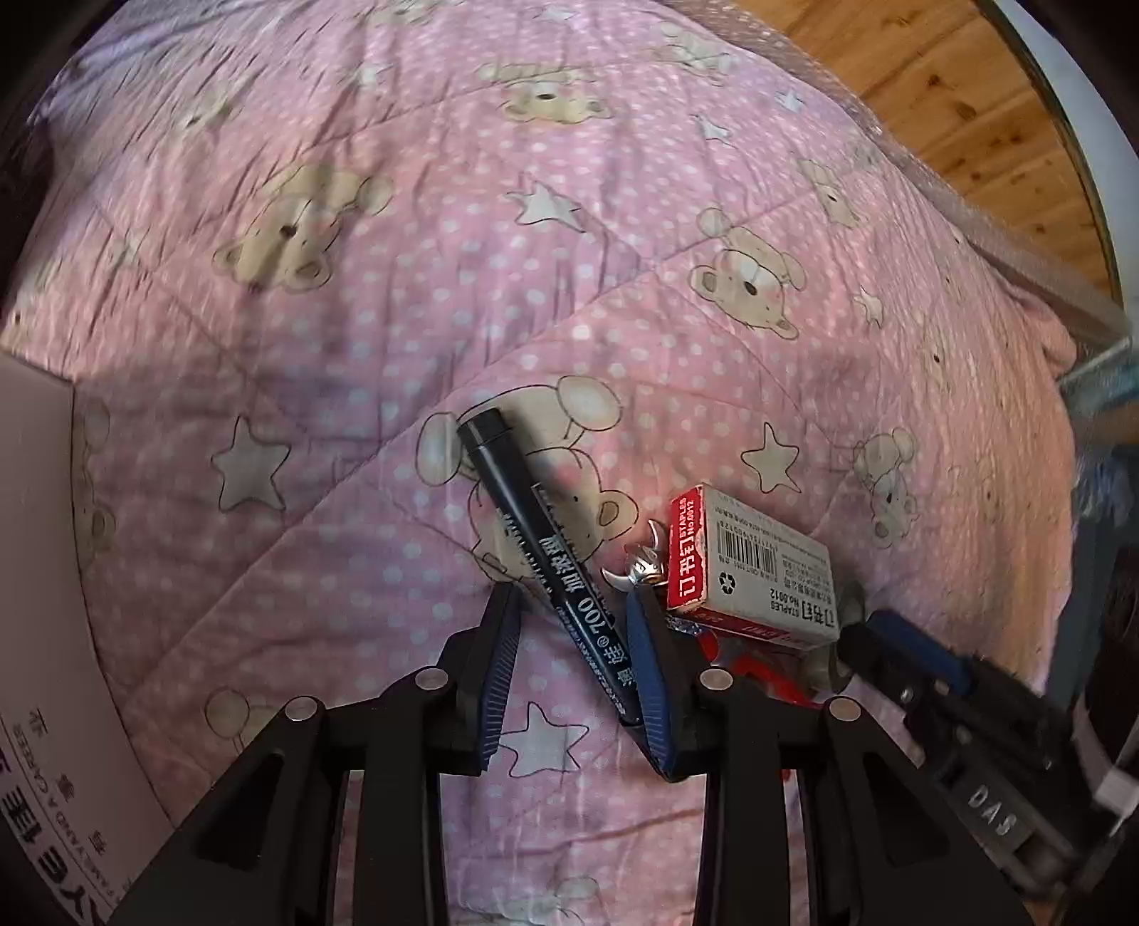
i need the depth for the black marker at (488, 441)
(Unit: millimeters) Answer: ~117 mm
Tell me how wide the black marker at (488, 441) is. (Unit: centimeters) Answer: ~1.2 cm
